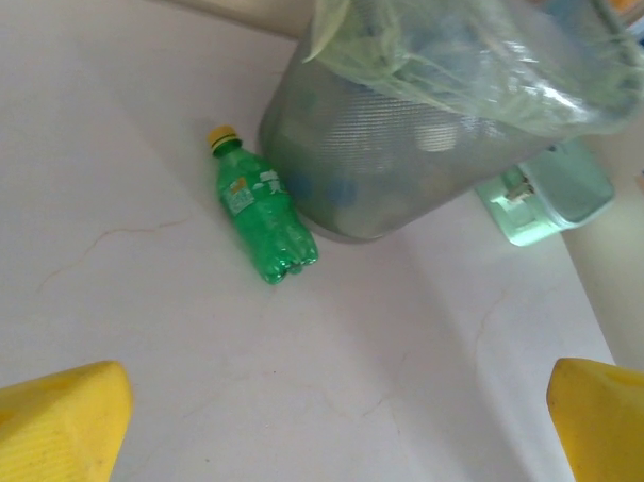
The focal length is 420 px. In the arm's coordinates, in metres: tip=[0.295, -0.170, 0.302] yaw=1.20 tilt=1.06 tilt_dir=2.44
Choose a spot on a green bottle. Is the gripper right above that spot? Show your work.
Green bottle: at (262, 218)
Where the gripper would land: (143, 440)
Gap right in the picture: about 0.057 m
Gap up in the picture: about 0.180 m
Picture right, in the arm's axes = (cos(yaw), sin(yaw)) = (cos(1.20), sin(1.20)) = (0.362, 0.932)
Picture up, in the arm's axes = (-sin(yaw), cos(yaw)) = (-0.932, 0.362)
Move = gap right * picture right + gap up * picture up = 0.057 * (0.362, 0.932) + 0.180 * (-0.932, 0.362) = (-0.147, 0.118) m
New position = tip + move = (0.295, -0.170) + (-0.147, 0.118) = (0.148, -0.052) m
Distance to move = sqrt((-0.147)^2 + 0.118^2) = 0.189 m
Lined up (within 0.02 m)? 0.189 >= 0.02, so no
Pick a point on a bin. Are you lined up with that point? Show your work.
Bin: at (395, 173)
Where the gripper would land: (143, 440)
Gap right in the picture: about 0.140 m
Gap up in the picture: about 0.201 m
Picture right, in the arm's axes = (cos(yaw), sin(yaw)) = (cos(1.20), sin(1.20)) = (0.362, 0.932)
Picture up, in the arm's axes = (-sin(yaw), cos(yaw)) = (-0.932, 0.362)
Move = gap right * picture right + gap up * picture up = 0.140 * (0.362, 0.932) + 0.201 * (-0.932, 0.362) = (-0.137, 0.203) m
New position = tip + move = (0.295, -0.170) + (-0.137, 0.203) = (0.158, 0.033) m
Distance to move = sqrt((-0.137)^2 + 0.203^2) = 0.245 m
Lined up (within 0.02 m)? 0.245 >= 0.02, so no
